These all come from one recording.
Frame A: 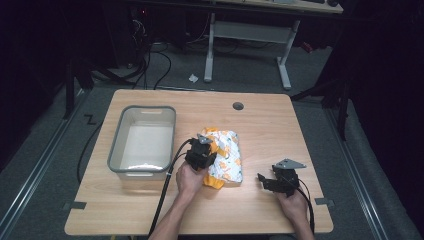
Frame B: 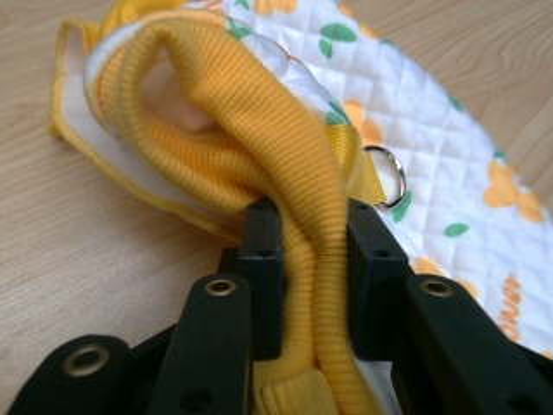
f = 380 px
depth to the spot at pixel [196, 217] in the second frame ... 0.114 meters.
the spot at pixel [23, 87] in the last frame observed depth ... 0.161 meters.
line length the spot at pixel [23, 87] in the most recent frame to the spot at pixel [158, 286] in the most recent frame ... 0.110 meters.
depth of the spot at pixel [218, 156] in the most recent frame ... 0.096 meters.
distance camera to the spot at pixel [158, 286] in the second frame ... 0.132 meters.
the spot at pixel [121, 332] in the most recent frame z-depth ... 0.123 meters.
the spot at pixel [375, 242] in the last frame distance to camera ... 0.081 meters.
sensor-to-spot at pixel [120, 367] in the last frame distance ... 0.055 meters.
